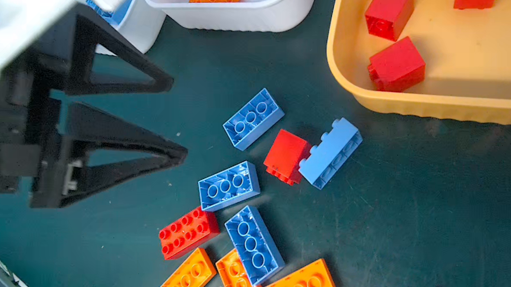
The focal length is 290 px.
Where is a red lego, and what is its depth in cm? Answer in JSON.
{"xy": [398, 65], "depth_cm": 27.4}
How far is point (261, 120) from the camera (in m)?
0.339
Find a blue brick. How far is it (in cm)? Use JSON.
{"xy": [329, 155], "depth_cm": 27.5}
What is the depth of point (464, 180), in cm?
25.3
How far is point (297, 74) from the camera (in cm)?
34.9
